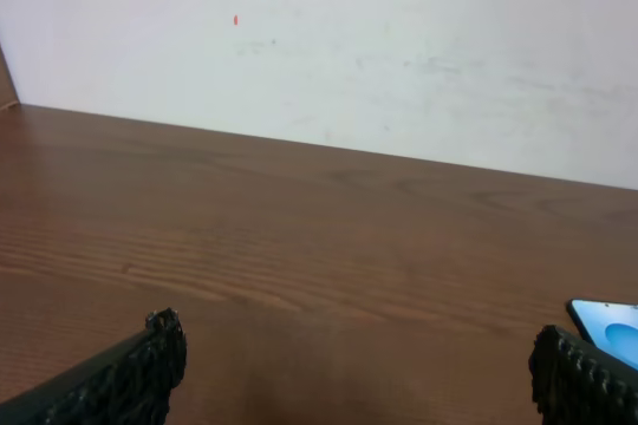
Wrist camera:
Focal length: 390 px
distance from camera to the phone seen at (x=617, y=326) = 0.336 m
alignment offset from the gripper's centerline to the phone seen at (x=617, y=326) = 0.230 m to the right; 0.166 m down
